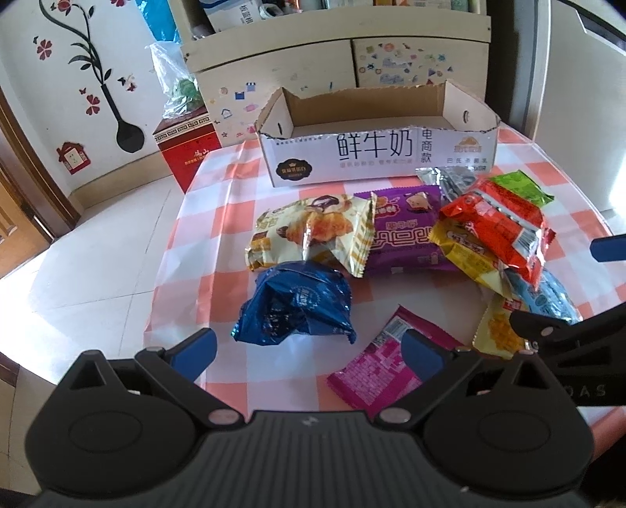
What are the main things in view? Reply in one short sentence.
Several colourful snack packets and an open cardboard box sit on a checked tablecloth, with a cabinet behind and a black gripper in front.
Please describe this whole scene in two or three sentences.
A table with a pink and white checked cloth holds a scatter of shiny, colourful packets and an open cardboard box. Behind it is a pale cabinet with small stickers, and to the left are a tiled floor and a white wall with a plant decoration. Black gripper parts with blue tips reach in from the bottom and right.
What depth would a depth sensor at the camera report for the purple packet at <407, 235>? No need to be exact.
24 centimetres
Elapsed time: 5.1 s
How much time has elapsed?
5.1 s
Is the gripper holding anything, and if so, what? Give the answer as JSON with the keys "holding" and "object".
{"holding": false, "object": null}
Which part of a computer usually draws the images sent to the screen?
The graphics processor (GPU)
